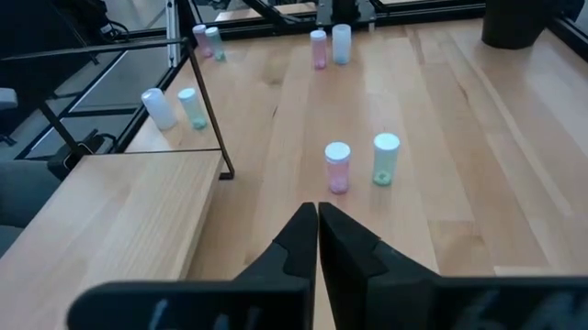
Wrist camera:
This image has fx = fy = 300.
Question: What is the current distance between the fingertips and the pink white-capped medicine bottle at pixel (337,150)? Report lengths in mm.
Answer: 211 mm

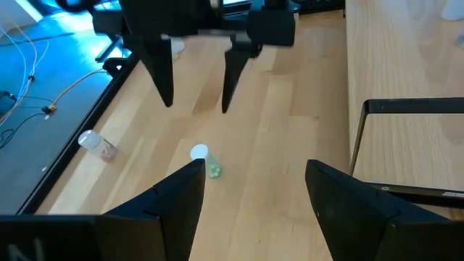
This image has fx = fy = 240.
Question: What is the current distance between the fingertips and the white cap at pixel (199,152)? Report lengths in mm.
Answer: 222 mm

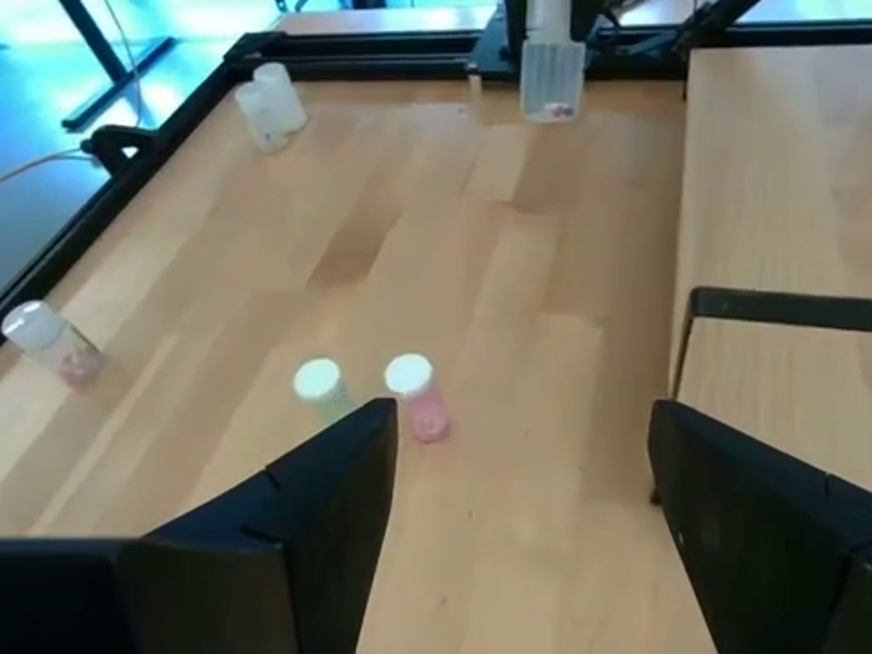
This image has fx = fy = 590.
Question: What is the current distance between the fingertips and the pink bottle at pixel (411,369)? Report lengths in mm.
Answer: 222 mm

